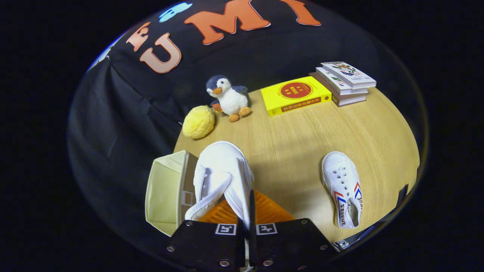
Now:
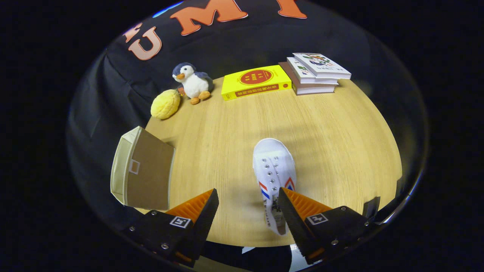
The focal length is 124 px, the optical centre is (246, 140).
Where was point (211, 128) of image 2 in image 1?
[265, 146]
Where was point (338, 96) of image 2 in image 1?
[370, 104]
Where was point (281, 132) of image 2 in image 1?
[337, 144]
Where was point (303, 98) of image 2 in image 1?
[344, 109]
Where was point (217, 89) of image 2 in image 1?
[256, 104]
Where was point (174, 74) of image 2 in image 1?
[209, 89]
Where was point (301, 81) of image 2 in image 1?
[341, 93]
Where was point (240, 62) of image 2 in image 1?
[270, 74]
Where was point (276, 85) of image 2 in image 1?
[319, 98]
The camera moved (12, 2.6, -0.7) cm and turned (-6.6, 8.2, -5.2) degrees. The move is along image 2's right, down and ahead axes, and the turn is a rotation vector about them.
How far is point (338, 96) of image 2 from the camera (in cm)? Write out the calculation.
Same point in image 1: (370, 104)
Lens distortion: too large to triangulate
Estimated depth ≈ 33.3 cm
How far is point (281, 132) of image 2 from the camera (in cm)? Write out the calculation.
Same point in image 1: (337, 144)
Lens distortion: too large to triangulate
Estimated depth ≈ 32.8 cm
